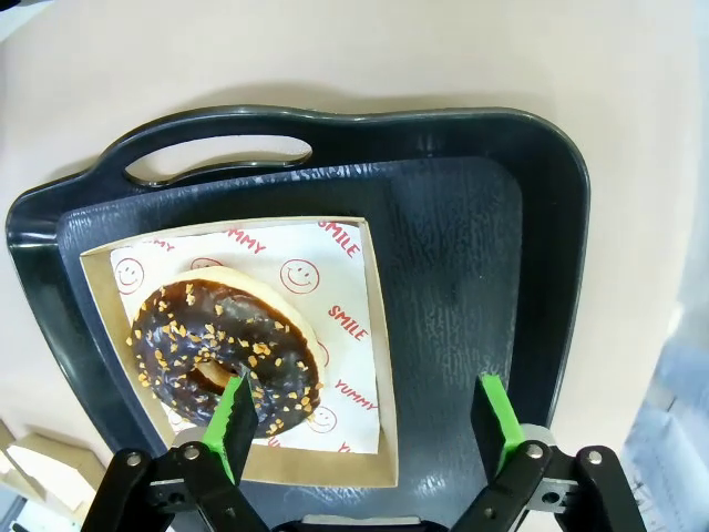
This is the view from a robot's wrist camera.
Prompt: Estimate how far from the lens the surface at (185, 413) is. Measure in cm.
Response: 16.9 centimetres

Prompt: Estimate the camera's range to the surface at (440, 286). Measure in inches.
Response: 6.9 inches

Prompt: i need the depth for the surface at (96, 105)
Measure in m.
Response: 0.155 metres

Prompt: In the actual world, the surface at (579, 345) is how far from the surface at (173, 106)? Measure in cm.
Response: 22.9 centimetres

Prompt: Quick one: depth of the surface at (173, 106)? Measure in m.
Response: 0.154 metres

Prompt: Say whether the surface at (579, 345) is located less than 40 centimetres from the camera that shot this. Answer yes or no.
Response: yes

